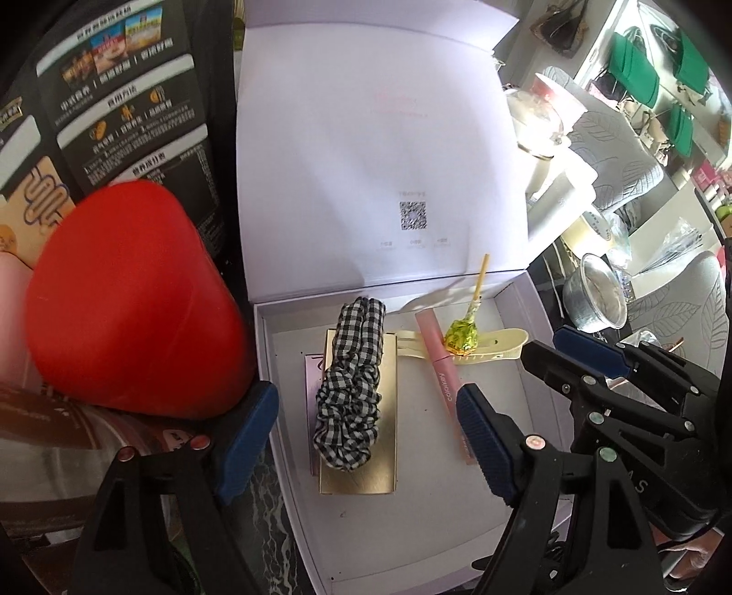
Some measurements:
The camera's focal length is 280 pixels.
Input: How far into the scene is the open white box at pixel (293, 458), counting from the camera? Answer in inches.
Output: Estimated at 7.1in.
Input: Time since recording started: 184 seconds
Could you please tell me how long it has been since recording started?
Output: 184 seconds
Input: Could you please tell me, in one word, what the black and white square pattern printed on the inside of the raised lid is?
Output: QR-code
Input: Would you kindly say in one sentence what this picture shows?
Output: The picture shows black gripper parts around an open pale box with several small personal items inside, on a cluttered surface.
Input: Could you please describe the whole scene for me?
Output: An open pale box holds a few small items, including a black and white checked scrunchie, a gold box, a pink tube and a lollipop in a shiny green wrapper. A large red object stands to the left beside dark printed packaging, and black gripper parts with blue pads reach in from the bottom and right. Various household items clutter the background at the upper right.
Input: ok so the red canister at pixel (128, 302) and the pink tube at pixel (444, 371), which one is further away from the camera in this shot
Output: The pink tube is the farther one.
